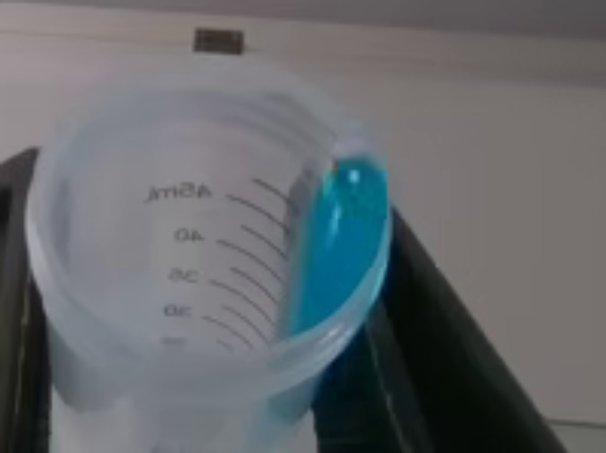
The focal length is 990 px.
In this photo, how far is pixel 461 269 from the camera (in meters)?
1.001

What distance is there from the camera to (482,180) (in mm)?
944

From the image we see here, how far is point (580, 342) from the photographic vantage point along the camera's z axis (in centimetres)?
105.9

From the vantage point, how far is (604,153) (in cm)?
93.4

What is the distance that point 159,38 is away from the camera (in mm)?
881

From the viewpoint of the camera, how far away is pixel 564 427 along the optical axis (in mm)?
1129

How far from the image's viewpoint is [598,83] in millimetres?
906
